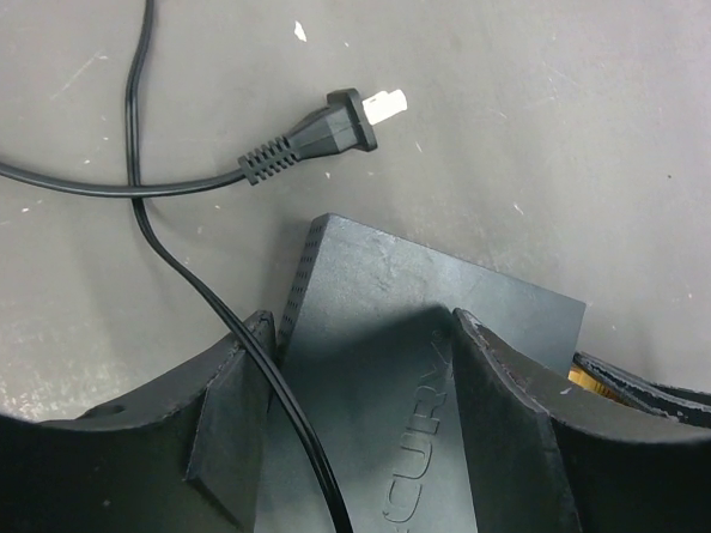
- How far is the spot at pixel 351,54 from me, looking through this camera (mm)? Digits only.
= 166
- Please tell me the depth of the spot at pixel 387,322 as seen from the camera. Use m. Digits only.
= 0.145
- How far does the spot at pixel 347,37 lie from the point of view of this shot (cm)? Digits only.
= 16.6
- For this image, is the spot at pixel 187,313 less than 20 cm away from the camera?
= Yes.
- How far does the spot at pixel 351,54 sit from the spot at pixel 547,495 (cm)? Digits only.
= 15.0
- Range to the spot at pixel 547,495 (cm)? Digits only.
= 6.7
